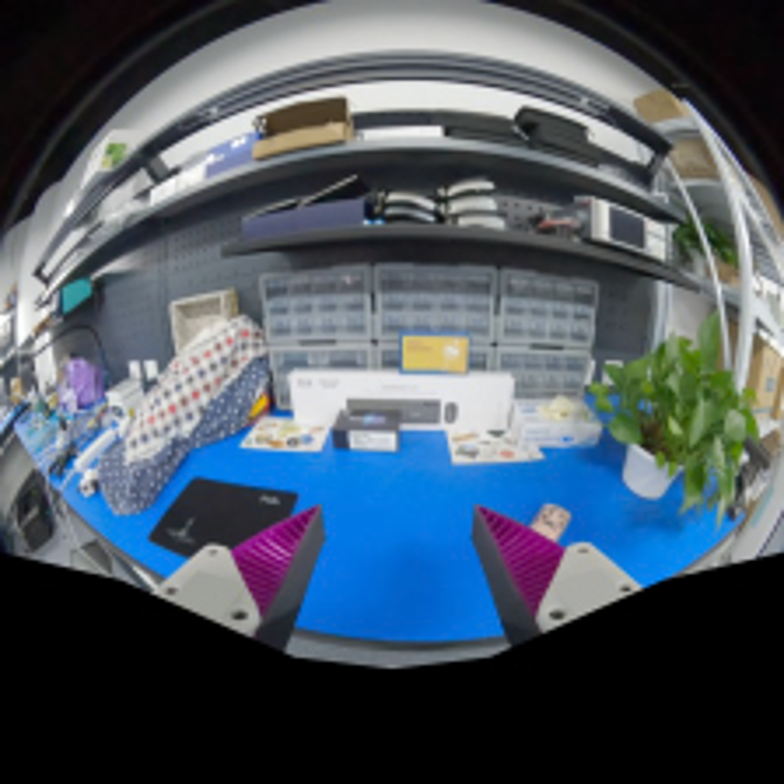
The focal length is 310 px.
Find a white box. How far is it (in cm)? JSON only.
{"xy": [484, 400], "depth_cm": 70.0}
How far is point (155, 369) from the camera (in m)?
1.01
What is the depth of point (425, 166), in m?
0.67
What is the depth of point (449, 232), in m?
0.49
